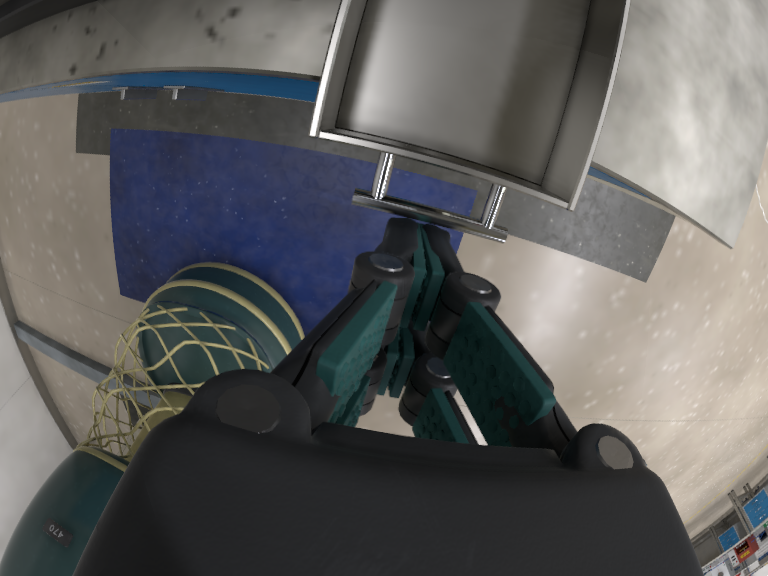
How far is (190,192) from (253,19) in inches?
36.39

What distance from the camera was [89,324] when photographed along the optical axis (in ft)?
3.645

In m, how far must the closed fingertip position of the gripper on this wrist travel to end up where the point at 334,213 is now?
0.782

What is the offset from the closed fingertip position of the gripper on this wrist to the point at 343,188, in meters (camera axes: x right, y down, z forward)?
(-0.112, -0.259, 0.712)

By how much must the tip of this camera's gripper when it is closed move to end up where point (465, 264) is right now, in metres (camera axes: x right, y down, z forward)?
(0.221, -0.069, 0.801)

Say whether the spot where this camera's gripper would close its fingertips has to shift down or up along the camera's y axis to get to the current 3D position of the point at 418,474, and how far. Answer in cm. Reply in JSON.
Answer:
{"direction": "down", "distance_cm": 1.8}

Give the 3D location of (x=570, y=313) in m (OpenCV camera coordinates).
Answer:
(0.612, 0.084, 0.993)

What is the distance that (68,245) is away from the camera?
93.4cm

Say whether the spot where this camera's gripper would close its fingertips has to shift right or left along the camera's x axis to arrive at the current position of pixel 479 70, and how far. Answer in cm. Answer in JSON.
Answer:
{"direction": "right", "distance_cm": 2.7}

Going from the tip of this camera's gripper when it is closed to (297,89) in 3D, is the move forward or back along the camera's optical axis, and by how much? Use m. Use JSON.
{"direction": "forward", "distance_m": 0.101}

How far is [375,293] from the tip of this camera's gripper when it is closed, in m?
0.057

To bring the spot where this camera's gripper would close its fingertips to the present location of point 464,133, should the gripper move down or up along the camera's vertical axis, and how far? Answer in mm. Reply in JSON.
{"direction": "up", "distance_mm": 60}

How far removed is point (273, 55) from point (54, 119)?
4.616 feet

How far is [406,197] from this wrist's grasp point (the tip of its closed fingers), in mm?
757

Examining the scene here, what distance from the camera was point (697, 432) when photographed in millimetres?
1387

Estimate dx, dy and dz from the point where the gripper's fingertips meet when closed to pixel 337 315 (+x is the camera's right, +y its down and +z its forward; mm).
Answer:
(-17, 3, -61)

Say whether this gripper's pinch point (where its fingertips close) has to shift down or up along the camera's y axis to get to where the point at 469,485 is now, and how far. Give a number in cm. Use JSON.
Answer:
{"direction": "down", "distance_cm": 1.9}

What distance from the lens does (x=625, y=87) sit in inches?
3.97

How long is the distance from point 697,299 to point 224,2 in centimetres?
158.9

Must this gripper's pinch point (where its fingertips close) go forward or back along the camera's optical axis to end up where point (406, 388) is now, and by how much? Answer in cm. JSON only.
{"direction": "back", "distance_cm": 2.3}
